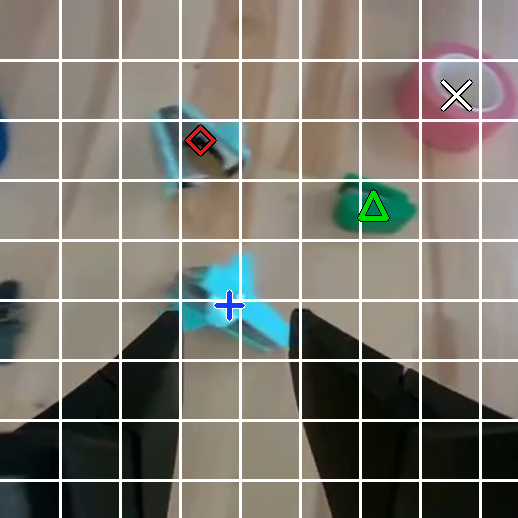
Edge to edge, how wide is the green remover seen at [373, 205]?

26mm

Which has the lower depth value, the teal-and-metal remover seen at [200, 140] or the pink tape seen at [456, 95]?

the teal-and-metal remover

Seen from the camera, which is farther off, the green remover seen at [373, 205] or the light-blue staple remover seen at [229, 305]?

the green remover

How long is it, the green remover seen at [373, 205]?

39mm

